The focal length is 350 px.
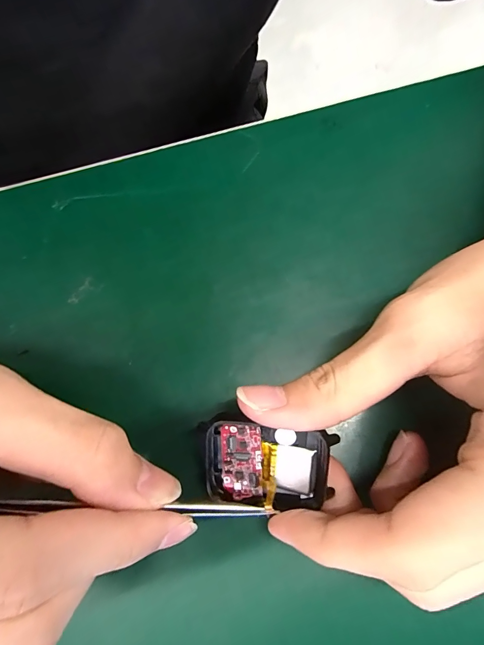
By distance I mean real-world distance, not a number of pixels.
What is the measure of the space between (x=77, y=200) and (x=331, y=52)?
1.417m

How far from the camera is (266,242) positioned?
0.179 meters

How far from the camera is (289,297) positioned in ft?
0.550

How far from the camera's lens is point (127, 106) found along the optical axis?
0.854 ft

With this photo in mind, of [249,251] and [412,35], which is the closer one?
[249,251]

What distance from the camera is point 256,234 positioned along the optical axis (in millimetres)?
180

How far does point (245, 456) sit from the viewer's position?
0.127 m

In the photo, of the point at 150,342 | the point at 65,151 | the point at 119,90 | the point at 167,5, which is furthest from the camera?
the point at 65,151

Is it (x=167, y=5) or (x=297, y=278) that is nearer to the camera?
(x=297, y=278)

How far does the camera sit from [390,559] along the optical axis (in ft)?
0.302

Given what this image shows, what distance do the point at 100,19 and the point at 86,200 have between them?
0.409 feet

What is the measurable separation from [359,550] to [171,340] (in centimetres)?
10.6

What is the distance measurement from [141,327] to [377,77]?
152.6 centimetres

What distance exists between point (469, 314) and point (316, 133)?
0.147 metres

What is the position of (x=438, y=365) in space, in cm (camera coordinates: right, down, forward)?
(6.1, 1.3, 10.8)

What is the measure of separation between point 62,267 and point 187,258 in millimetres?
62

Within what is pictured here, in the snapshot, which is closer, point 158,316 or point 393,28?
point 158,316

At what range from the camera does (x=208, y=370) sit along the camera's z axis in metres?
0.156

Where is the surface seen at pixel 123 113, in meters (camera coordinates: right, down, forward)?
(-0.090, -0.158, 0.265)

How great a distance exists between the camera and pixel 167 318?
0.164m

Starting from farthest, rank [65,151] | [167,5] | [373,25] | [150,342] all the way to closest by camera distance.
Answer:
1. [373,25]
2. [65,151]
3. [167,5]
4. [150,342]

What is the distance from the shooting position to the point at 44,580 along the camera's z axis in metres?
0.082

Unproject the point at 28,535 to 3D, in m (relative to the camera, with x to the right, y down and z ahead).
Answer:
(-0.051, 0.051, 0.084)
